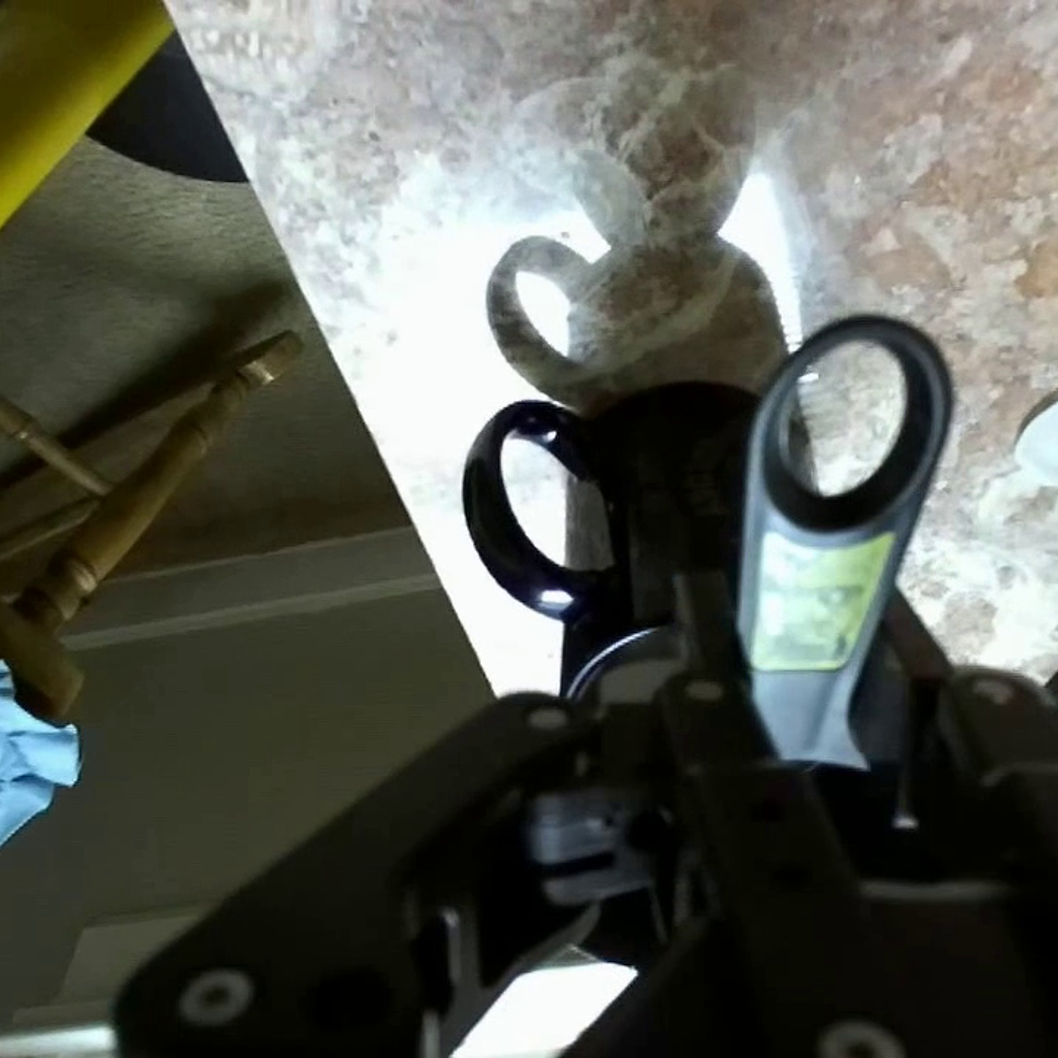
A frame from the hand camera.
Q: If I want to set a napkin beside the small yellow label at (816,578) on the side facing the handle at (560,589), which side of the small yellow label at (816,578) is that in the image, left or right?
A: left
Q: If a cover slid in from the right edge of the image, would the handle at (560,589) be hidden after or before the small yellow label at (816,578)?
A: after
